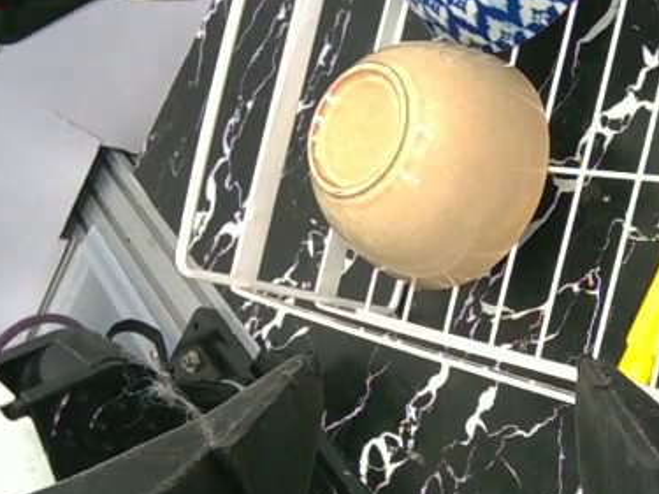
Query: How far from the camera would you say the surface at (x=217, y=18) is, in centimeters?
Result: 63.7
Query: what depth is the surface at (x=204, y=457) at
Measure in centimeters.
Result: 9.6
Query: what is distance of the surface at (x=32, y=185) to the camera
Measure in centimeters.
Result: 71.1
